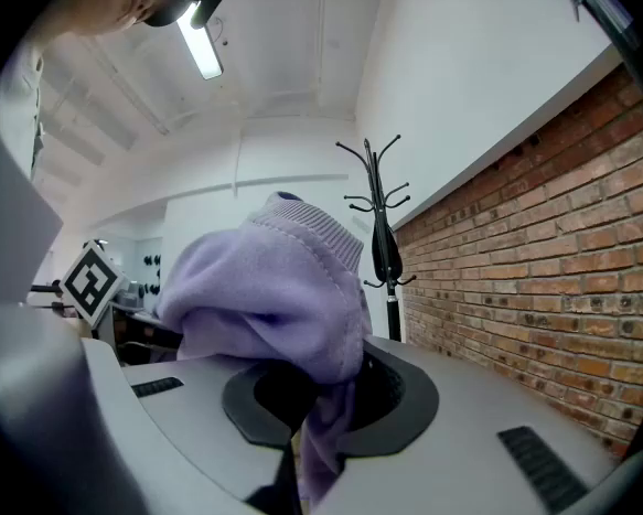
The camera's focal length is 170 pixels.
<question>In this picture, how far from the camera is the spot at pixel (235, 207)? Report lengths in feet. Answer in JSON.</question>
<answer>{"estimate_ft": 5}</answer>
<question>Tell which is farther away: the spot at pixel (218, 186) or the spot at pixel (407, 128). Answer in JSON.</question>
<answer>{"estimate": "spot at pixel (218, 186)"}</answer>
<question>Next: the spot at pixel (387, 111) or the spot at pixel (274, 119), which is closer to the camera? Answer in JSON.</question>
<answer>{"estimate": "spot at pixel (387, 111)"}</answer>
<question>Compare the depth of the spot at pixel (282, 349) and the spot at pixel (181, 191). Which is farther? Answer in JSON.</question>
<answer>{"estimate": "spot at pixel (181, 191)"}</answer>
